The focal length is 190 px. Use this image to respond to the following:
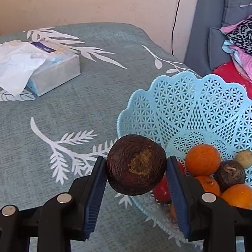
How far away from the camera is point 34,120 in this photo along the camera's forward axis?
0.806 ft

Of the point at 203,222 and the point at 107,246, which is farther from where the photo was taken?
the point at 107,246

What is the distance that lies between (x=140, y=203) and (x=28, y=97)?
237 millimetres

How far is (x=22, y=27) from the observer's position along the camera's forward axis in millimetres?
813

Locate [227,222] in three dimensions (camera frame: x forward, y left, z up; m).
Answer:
(0.061, -0.039, -0.038)

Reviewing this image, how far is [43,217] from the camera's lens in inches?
2.63

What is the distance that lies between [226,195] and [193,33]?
1.478m

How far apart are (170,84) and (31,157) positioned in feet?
0.648

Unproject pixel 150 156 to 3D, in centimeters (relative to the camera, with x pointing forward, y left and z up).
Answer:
(11.9, -1.5, -1.9)

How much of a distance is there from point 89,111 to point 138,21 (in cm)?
107.2

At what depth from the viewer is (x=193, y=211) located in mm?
73

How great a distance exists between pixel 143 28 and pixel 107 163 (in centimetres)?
124.9

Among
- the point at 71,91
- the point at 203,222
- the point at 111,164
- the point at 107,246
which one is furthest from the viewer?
the point at 71,91

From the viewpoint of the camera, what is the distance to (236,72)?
116.8 centimetres

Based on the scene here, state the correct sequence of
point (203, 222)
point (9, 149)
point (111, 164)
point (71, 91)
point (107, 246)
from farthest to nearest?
point (71, 91)
point (9, 149)
point (107, 246)
point (111, 164)
point (203, 222)

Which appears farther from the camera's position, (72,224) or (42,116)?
(42,116)

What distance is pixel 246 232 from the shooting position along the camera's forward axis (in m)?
0.061

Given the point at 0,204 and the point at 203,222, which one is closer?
the point at 203,222

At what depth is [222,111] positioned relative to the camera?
249mm

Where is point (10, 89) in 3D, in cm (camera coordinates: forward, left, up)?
(24.7, 17.4, 5.2)

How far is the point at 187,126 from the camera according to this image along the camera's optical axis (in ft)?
0.833

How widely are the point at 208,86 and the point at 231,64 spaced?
1.225 m

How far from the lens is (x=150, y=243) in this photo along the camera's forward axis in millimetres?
161
